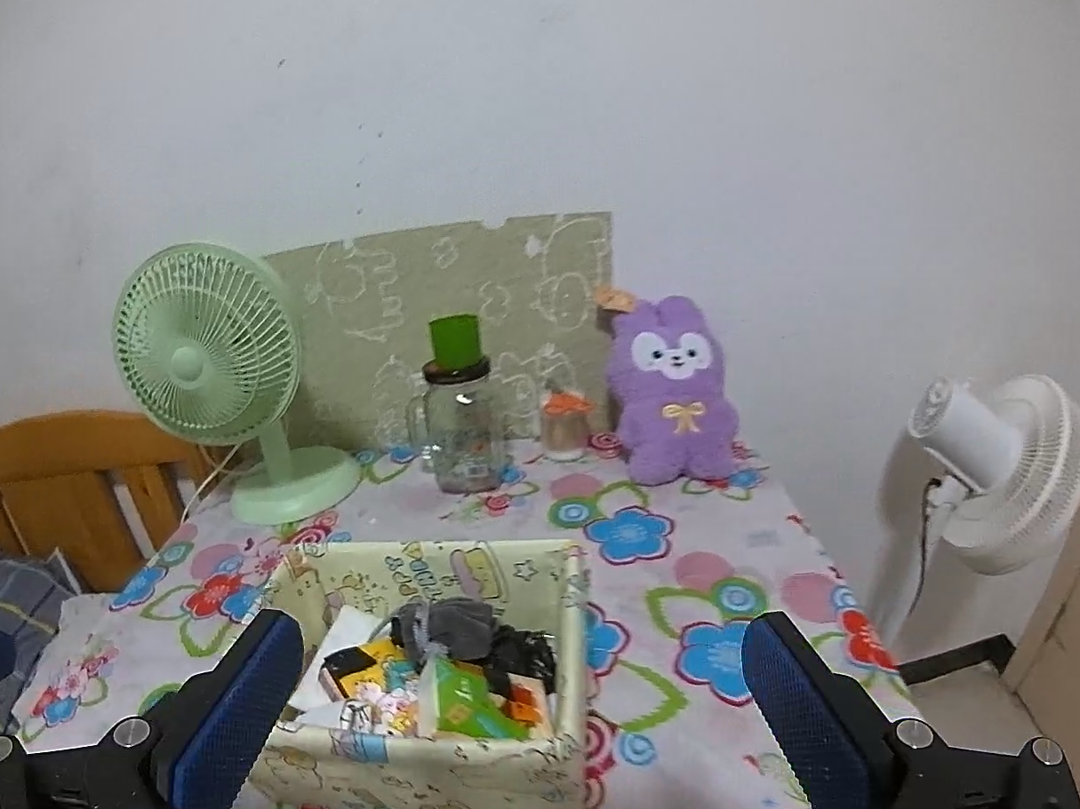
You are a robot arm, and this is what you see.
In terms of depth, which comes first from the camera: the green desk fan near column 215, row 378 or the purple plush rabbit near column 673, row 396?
Of the green desk fan near column 215, row 378 and the purple plush rabbit near column 673, row 396, the camera is closer to the green desk fan.
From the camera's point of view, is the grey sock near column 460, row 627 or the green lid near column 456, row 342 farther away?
Between the green lid near column 456, row 342 and the grey sock near column 460, row 627, the object deeper in the scene is the green lid.
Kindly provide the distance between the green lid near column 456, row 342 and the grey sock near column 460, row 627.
As the crow flies, the green lid near column 456, row 342 to the grey sock near column 460, row 627 is 31.9 centimeters.
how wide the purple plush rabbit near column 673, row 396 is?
The purple plush rabbit near column 673, row 396 is roughly 13.2 centimeters across.
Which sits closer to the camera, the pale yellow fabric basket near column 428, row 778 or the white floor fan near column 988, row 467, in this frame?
Between the pale yellow fabric basket near column 428, row 778 and the white floor fan near column 988, row 467, the lens is nearest to the pale yellow fabric basket.
